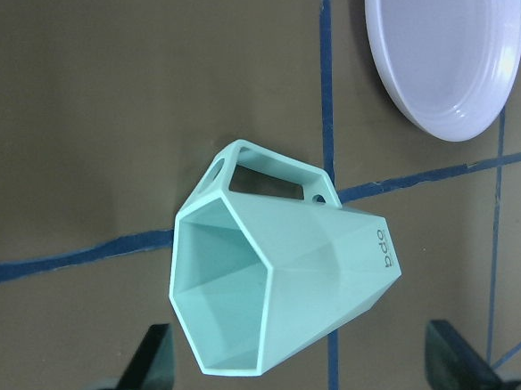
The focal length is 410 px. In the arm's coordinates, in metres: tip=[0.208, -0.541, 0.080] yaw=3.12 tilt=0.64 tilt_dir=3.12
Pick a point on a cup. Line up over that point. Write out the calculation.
Cup: at (280, 280)
Spot straight below the gripper: (282, 323)
Error right in the image ~ 0.000 m
Error up in the image ~ 0.019 m
Image right, in the arm's axes = (cos(yaw), sin(yaw)) = (cos(3.12), sin(3.12)) = (-1.000, 0.022)
Image up, in the arm's axes = (-sin(yaw), cos(yaw)) = (-0.022, -1.000)
Move = error right * image right + error up * image up = 0.000 * (-1.000, 0.022) + 0.019 * (-0.022, -1.000) = (0.000, -0.019) m
Target = tip + move = (0.208, -0.541) + (0.000, -0.019) = (0.208, -0.560) m
Length of the move = sqrt(0.000**2 + (-0.019)**2) = 0.019 m
Lined up before moving (within 0.02 m)? 0.019 < 0.02, so yes
